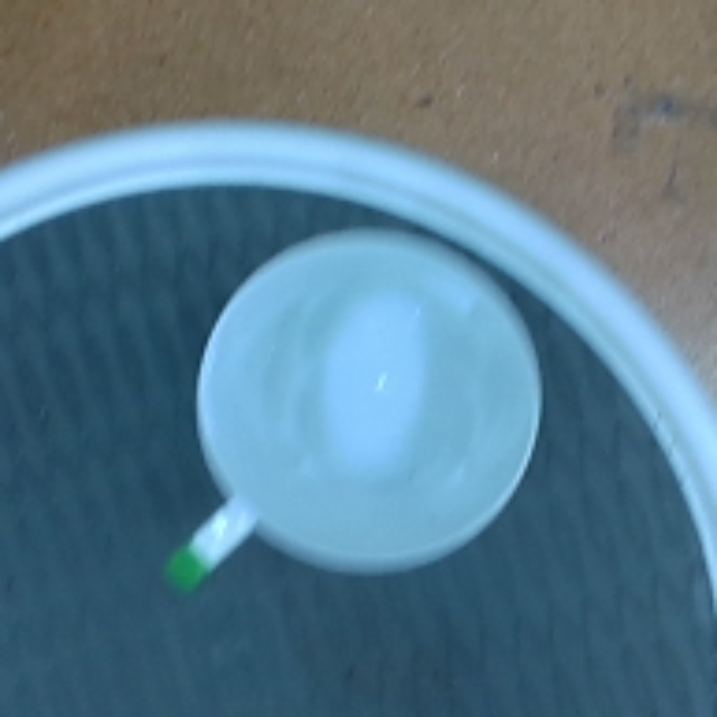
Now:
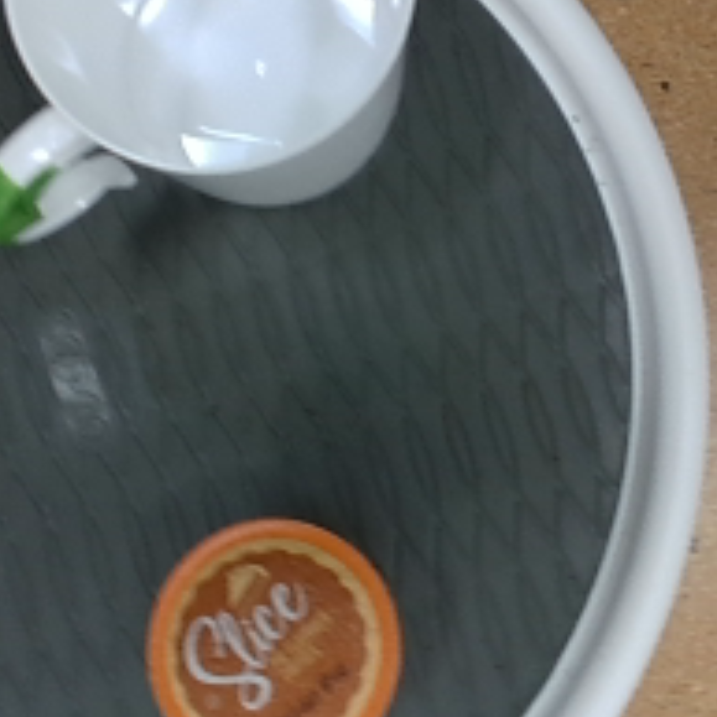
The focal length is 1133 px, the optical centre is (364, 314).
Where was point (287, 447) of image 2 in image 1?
[417, 708]
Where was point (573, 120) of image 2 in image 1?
[658, 419]
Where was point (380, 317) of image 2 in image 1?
[495, 591]
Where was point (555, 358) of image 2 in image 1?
[649, 628]
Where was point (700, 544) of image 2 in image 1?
out of view
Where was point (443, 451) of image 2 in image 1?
[554, 711]
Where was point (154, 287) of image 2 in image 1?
[297, 566]
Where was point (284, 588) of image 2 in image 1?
out of view
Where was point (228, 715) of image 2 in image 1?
out of view
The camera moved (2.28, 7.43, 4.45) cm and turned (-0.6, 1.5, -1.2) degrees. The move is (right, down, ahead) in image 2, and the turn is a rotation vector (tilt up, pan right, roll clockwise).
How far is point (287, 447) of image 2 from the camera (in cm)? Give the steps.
Same point in image 1: (417, 708)
Lens distortion: small
With the camera's turn undone = (417, 708) rotated by (0.6, -1.5, 1.2) degrees = (379, 695)
Parallax in y = 695 - 447 = 248 px
Pixels from centre = 695 - 314 = 381 px
Depth = (focal length * move down - pixels from centre * move ahead) / parallax = (1133 * 7.43 - 381 * 4.45) / 248 = (8418.19 - 1695.45) / 248 = 6722.74 / 248 = 27.1 cm
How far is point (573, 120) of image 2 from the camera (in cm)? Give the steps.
Same point in image 1: (658, 419)
Lens distortion: small
With the camera's turn undone = (658, 419) rotated by (0.6, -1.5, 1.2) degrees = (624, 412)
Parallax in y = 412 - 120 = 292 px
Pixels from centre = 412 - 314 = 98 px
Depth = (focal length * move down - pixels from centre * move ahead) / parallax = (1133 * 7.43 - 98 * 4.45) / 292 = (8418.19 - 436.1) / 292 = 7982.09 / 292 = 27.3 cm
